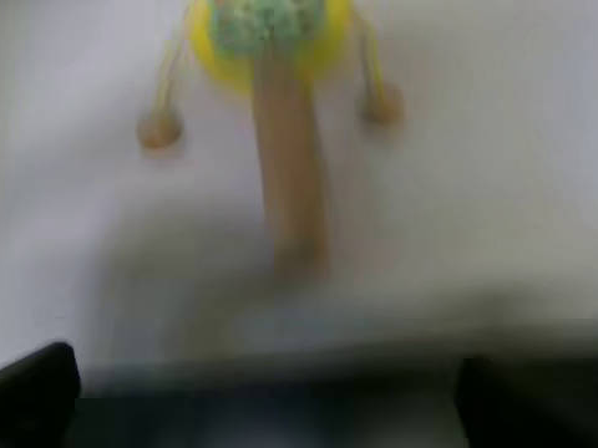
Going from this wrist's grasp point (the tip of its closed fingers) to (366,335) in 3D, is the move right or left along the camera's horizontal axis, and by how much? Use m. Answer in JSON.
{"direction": "right", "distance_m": 0.025}

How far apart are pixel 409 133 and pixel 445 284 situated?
4.6 cm

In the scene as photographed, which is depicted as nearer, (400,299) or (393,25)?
(400,299)

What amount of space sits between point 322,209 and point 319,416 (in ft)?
0.19

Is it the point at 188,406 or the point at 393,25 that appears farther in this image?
the point at 393,25

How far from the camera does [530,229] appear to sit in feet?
0.38

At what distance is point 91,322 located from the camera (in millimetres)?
119

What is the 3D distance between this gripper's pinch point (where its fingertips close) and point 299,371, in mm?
19

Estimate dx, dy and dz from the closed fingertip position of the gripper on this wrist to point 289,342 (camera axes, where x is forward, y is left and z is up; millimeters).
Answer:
(16, -4, -2)

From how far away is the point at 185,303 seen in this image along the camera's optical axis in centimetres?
11.9

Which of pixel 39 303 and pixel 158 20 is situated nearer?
pixel 39 303

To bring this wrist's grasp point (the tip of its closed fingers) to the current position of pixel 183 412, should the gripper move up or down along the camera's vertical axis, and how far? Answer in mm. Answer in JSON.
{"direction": "down", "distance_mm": 22}

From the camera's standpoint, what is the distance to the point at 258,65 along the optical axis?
12.5 centimetres

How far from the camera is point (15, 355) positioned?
0.388 ft

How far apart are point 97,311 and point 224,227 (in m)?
0.05

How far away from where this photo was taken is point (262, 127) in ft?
0.40

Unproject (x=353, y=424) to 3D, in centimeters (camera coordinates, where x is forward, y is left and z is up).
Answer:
(11.0, -1.4, -5.4)

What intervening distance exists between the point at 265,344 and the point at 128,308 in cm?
4.3

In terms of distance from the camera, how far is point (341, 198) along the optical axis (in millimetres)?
123

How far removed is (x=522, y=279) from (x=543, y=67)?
0.07 meters

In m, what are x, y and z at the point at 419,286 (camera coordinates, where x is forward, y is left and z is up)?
(0.115, -0.033, -0.017)

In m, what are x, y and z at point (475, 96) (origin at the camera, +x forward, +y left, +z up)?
(0.128, -0.053, 0.039)

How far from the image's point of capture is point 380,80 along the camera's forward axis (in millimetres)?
131

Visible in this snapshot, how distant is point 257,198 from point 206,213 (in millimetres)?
16

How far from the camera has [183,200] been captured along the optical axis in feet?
0.41
